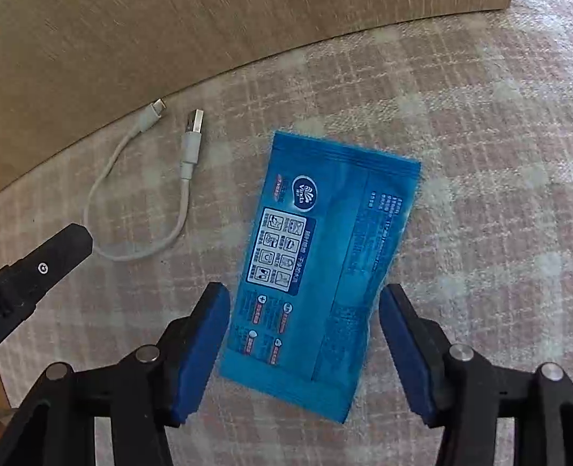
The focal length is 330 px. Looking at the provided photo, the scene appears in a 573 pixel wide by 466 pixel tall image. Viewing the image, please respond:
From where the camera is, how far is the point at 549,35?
0.104 metres

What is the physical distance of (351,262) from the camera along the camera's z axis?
13.7cm

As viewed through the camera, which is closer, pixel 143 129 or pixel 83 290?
pixel 143 129

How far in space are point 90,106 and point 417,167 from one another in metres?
0.187

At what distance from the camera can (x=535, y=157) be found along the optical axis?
112mm

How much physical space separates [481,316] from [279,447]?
0.123 meters

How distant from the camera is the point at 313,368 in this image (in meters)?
0.143

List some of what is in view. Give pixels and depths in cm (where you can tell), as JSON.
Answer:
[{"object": "pink checked cloth", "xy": [543, 195], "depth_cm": 11.2}, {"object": "blue wet-wipe packet", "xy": [318, 253], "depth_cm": 14.1}, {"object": "short white USB cable", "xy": [190, 148]}]

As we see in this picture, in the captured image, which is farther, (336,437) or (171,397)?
(336,437)

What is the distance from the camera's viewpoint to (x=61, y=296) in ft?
0.694

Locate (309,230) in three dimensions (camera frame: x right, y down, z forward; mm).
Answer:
(10, -1, 143)

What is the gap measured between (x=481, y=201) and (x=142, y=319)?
0.623 feet

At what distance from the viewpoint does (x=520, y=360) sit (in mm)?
114

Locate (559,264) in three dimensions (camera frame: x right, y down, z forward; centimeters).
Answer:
(12.0, 1.7, 10.9)

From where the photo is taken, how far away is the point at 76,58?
126 mm

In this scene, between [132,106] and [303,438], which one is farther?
[132,106]

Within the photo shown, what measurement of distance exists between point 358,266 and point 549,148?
104mm

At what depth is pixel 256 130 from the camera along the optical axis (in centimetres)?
15.5
